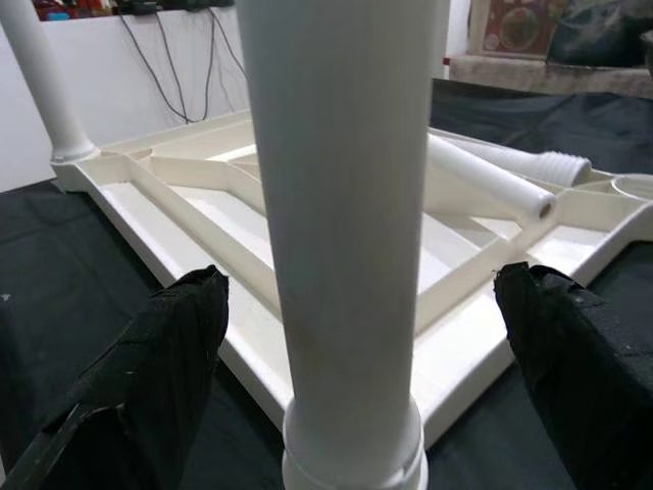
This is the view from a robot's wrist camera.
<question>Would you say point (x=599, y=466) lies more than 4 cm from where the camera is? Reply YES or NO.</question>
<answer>YES</answer>
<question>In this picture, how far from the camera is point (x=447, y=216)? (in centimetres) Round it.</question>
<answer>33 cm</answer>
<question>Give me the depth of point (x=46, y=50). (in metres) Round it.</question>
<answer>0.42 m</answer>
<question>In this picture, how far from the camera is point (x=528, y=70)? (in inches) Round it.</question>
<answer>35 in</answer>
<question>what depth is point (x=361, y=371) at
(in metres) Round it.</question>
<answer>0.10 m</answer>
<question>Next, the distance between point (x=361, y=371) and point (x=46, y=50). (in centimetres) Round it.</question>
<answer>49 cm</answer>
